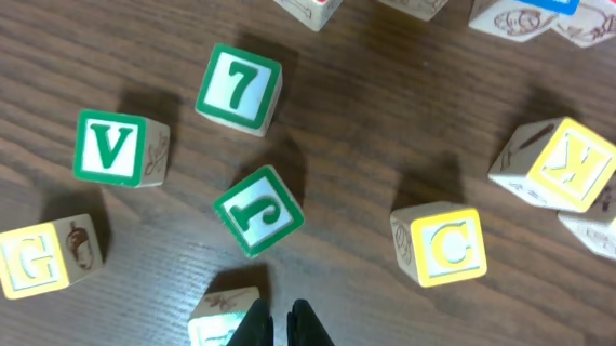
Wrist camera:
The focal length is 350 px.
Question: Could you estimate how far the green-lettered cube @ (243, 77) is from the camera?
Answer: 5.8 inches

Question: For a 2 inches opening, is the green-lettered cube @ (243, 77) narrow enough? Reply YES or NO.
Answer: YES

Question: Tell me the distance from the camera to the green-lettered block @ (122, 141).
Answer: 5.9 inches

